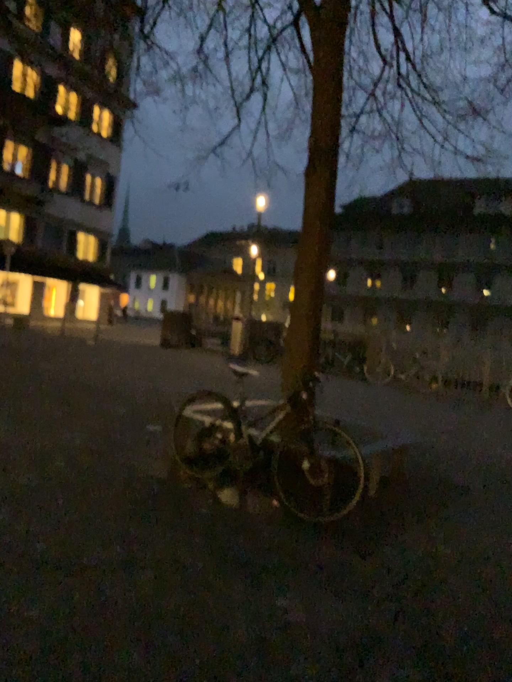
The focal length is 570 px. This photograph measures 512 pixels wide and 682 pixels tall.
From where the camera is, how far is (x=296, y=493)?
442 cm

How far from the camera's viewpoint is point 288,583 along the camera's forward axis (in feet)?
9.50

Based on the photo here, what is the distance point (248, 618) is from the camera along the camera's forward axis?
250 centimetres

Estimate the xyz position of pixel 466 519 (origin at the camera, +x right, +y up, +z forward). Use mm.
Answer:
(1607, -1413, 4359)

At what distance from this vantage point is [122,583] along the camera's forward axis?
2.67 m

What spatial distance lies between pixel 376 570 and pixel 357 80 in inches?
121

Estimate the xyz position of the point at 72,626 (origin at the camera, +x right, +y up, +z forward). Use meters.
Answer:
(-0.72, -1.16, 2.27)

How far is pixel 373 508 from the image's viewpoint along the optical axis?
4.33 m

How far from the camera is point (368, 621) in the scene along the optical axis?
2631mm

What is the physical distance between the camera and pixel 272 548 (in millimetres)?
3320

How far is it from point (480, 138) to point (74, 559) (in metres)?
3.96

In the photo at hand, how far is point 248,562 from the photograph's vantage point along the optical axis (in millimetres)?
3078

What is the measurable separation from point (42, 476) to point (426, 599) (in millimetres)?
2567

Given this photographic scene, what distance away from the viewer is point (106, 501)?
12.0ft

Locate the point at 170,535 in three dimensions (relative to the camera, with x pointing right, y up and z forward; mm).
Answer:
(-482, -1155, 3281)
